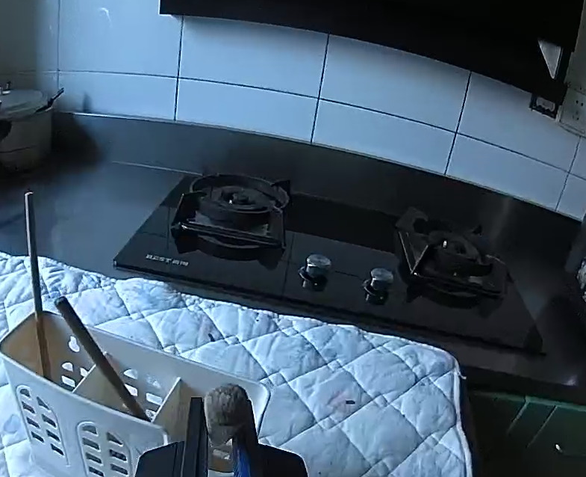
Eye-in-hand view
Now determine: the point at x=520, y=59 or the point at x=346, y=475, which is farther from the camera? the point at x=520, y=59
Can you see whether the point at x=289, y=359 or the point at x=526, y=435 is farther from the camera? the point at x=526, y=435
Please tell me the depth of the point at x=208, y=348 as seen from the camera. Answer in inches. 20.5 inches
